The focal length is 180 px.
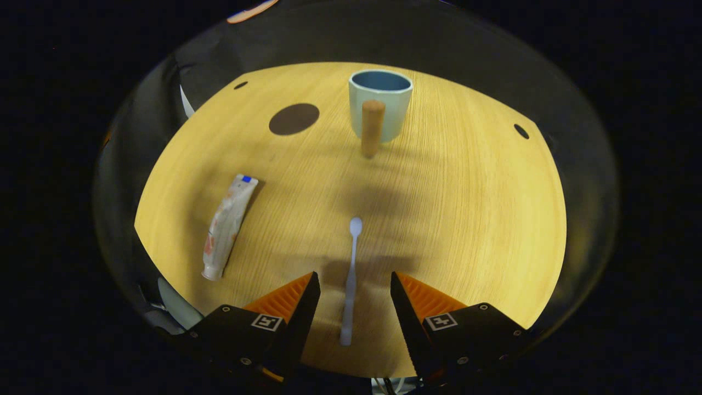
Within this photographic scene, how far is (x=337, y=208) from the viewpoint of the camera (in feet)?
0.656

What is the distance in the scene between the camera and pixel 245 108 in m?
0.301

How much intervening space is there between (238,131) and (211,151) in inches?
2.79

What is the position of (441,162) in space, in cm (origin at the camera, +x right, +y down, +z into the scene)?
(12.7, -6.4, 22.1)

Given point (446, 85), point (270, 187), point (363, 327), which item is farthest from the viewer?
point (446, 85)

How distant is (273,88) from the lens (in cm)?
33.1

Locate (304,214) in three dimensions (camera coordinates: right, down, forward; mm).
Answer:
(-55, 16, 198)

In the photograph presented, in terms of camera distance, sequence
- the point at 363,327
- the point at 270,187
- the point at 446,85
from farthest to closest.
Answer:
the point at 446,85
the point at 270,187
the point at 363,327

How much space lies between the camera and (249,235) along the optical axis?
7.43 inches

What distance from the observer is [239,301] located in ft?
0.506

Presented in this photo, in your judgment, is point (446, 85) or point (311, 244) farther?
point (446, 85)

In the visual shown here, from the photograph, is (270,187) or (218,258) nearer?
(218,258)

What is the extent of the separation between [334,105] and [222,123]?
271 millimetres

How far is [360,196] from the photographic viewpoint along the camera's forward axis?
205 mm

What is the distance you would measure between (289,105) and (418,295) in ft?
1.266

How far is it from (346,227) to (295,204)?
0.228 feet

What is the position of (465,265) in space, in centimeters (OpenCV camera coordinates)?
(13.7, 8.7, 16.6)

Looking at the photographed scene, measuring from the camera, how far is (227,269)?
0.170 metres

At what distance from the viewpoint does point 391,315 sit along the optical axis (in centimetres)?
15.1

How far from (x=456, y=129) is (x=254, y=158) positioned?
0.344 metres

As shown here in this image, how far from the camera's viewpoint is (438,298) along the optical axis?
93 millimetres

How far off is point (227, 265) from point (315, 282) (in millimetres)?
136

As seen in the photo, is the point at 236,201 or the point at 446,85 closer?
the point at 236,201
